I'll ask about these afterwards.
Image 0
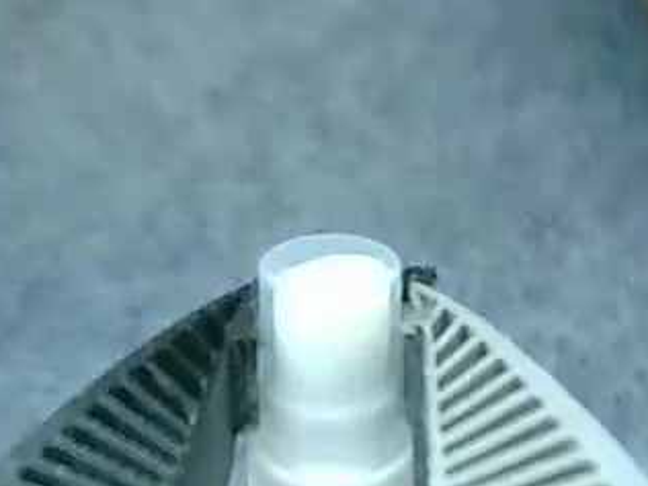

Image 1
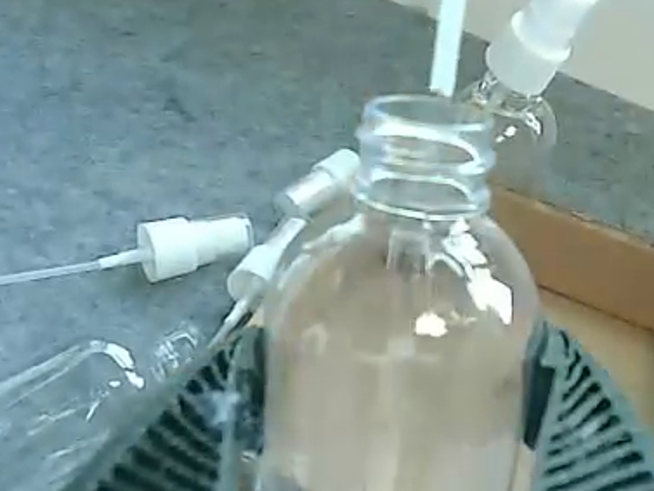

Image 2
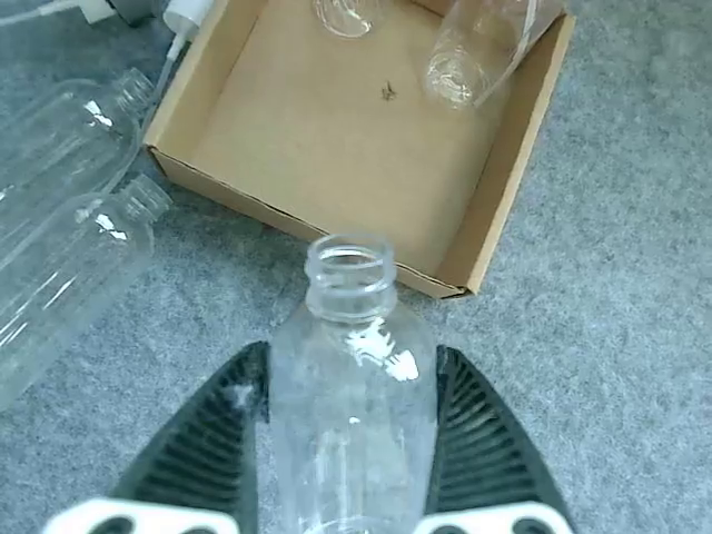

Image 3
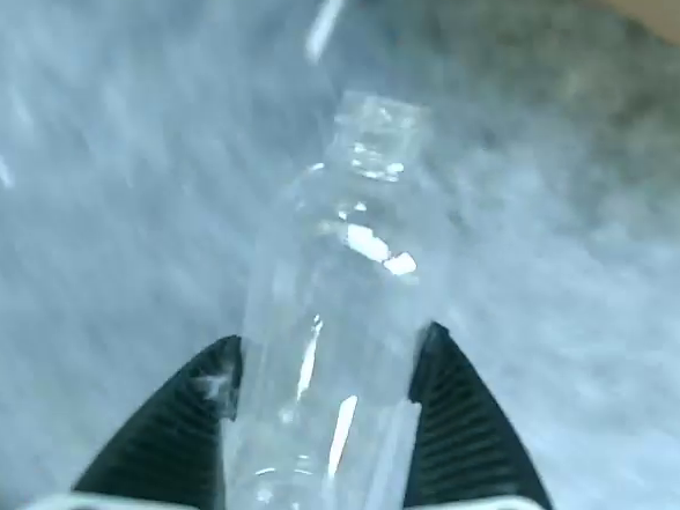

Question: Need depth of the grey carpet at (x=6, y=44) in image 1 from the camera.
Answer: 42.2 centimeters.

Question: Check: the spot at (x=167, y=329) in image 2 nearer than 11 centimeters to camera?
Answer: No.

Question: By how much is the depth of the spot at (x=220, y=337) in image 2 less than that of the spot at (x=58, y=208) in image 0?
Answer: 4.8 centimeters.

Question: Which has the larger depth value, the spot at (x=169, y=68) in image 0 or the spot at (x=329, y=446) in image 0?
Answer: The spot at (x=169, y=68) in image 0.

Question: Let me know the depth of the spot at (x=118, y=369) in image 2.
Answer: 22.7 centimeters.

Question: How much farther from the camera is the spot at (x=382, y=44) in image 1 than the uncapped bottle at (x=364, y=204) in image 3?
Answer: 34.8 centimeters.

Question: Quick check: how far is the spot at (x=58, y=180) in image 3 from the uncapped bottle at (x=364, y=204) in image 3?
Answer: 7.0 centimeters.

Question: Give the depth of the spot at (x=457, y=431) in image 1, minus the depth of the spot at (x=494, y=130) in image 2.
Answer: -16.5 centimeters.

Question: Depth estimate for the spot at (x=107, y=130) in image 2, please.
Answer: 24.1 centimeters.

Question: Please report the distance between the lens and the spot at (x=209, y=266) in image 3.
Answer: 12.9 centimeters.

